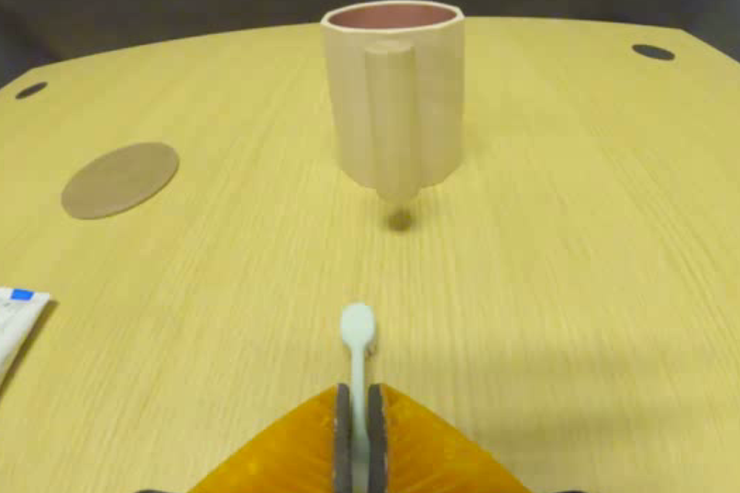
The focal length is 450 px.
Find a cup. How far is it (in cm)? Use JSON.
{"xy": [393, 42], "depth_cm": 19.7}
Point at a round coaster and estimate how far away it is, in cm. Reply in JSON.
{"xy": [130, 172], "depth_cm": 30.0}
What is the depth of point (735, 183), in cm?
23.8
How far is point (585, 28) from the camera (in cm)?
51.8
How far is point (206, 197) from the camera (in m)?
0.267
